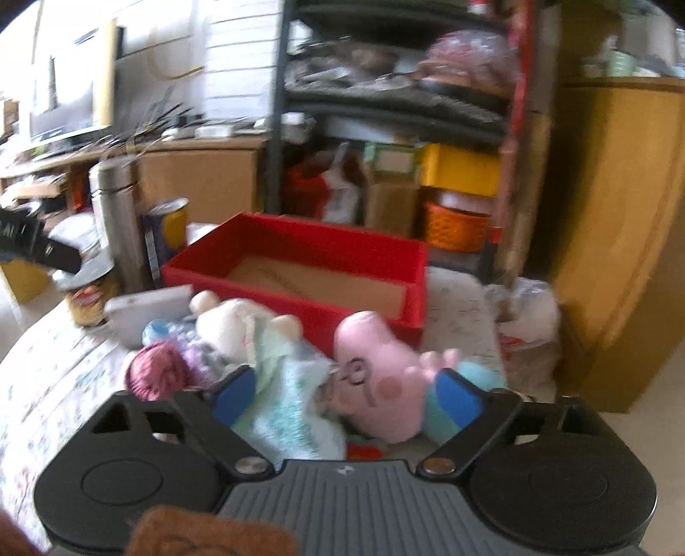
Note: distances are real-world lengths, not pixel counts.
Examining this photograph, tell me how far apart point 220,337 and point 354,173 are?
756mm

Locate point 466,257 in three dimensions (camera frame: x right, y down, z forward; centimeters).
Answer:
(34.5, -11.2, 86.2)

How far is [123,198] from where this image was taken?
0.288m

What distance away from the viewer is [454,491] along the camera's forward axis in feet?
0.158

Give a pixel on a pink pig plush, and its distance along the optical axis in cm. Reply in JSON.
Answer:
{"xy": [377, 385], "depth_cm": 22.9}

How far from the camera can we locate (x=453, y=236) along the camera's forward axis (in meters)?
0.861

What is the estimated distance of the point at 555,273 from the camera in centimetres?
77.4

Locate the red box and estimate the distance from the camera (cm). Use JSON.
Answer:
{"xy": [317, 308], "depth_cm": 29.4}

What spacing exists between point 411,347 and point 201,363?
0.605ft

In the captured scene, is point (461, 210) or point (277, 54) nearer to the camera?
point (277, 54)

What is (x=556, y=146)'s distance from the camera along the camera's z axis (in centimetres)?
78.7

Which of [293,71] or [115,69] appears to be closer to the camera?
[293,71]

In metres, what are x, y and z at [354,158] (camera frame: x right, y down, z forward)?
(0.029, -0.395, 0.849)

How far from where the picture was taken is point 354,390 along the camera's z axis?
0.234 m

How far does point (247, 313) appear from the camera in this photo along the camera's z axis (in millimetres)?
222

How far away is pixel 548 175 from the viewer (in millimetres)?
847

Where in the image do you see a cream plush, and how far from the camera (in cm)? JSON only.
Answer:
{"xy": [233, 321], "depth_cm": 21.8}

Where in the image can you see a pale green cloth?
(283,402)

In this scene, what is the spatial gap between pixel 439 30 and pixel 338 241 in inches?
23.73

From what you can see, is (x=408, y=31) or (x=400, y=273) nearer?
(x=400, y=273)
